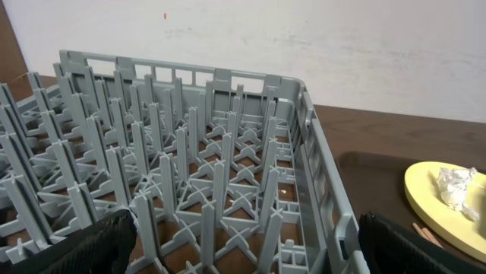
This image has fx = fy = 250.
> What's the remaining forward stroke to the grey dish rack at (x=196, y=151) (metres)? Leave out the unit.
0.245
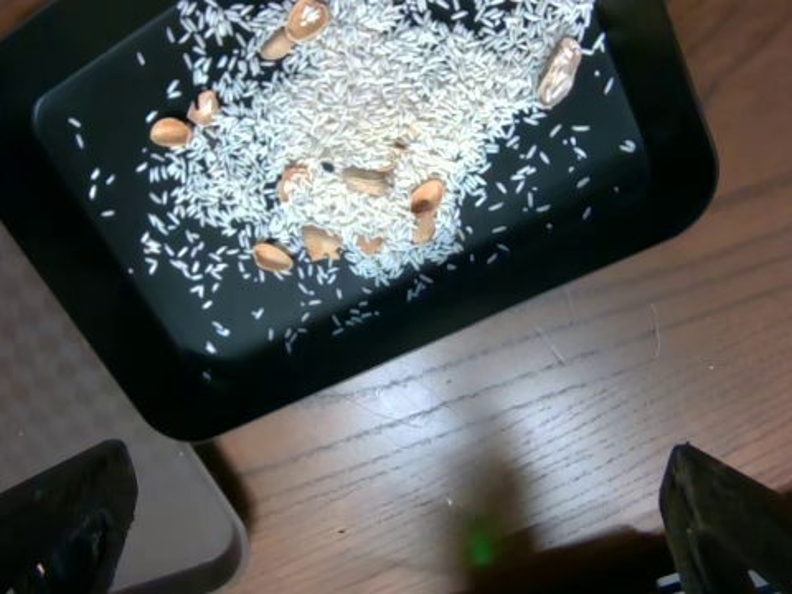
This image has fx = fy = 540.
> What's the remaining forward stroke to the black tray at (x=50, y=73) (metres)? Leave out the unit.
0.183
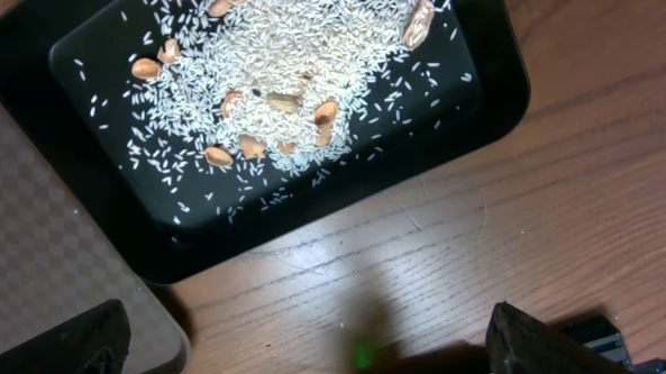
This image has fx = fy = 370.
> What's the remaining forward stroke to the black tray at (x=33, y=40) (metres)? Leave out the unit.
0.173
